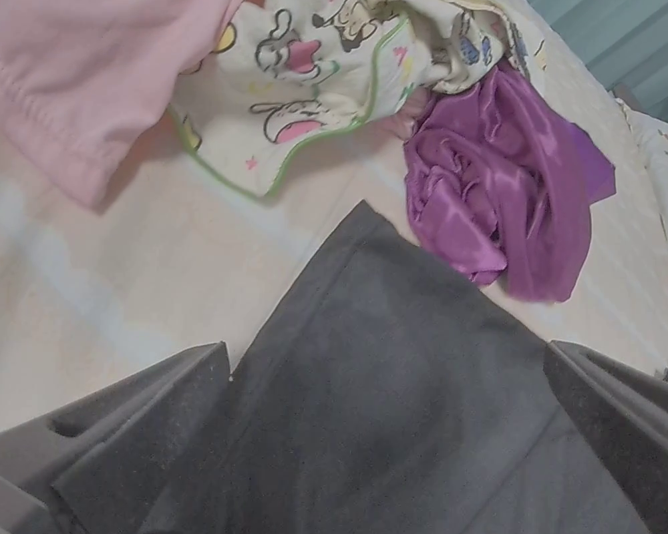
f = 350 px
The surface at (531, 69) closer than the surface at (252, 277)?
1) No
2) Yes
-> 1
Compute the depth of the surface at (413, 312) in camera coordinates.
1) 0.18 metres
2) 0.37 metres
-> 1
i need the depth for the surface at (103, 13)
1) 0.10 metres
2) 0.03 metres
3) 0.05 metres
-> 1
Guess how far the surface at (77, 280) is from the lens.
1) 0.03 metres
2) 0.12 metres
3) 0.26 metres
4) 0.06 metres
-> 2
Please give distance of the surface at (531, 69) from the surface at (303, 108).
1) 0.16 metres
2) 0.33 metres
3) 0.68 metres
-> 1
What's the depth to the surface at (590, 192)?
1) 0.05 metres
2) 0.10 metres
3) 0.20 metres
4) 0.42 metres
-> 3
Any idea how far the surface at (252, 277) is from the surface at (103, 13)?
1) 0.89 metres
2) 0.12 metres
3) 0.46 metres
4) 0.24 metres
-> 2
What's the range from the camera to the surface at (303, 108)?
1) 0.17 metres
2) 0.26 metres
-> 1
